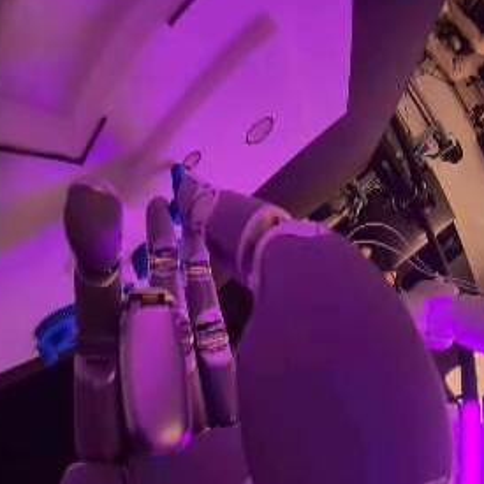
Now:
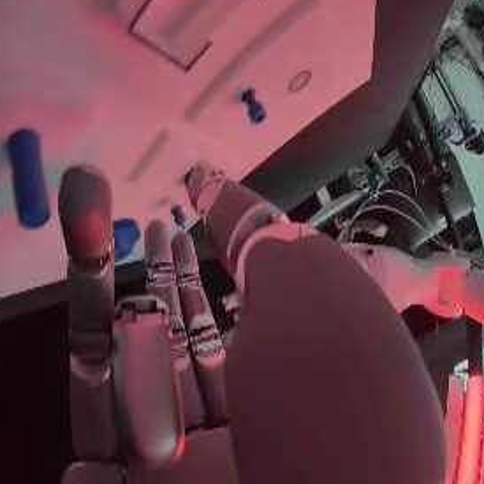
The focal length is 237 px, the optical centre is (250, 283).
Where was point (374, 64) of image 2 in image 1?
[349, 97]
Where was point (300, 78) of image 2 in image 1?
[259, 127]
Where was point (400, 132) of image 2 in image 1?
[377, 156]
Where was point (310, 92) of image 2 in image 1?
[274, 140]
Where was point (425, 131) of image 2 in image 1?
[401, 148]
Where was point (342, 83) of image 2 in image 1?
[313, 122]
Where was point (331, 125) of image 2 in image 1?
[304, 167]
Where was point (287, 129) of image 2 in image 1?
[252, 182]
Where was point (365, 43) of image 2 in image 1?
[339, 73]
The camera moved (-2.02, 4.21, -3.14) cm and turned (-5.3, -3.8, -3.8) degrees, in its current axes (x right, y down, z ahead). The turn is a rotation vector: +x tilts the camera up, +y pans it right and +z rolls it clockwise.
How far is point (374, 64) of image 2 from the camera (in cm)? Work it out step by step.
Same point in image 1: (349, 97)
Lens distortion: too large to triangulate
Depth ≈ 20.1 cm
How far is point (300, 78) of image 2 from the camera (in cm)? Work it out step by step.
Same point in image 1: (259, 127)
Lens distortion: too large to triangulate
Depth ≈ 17.2 cm
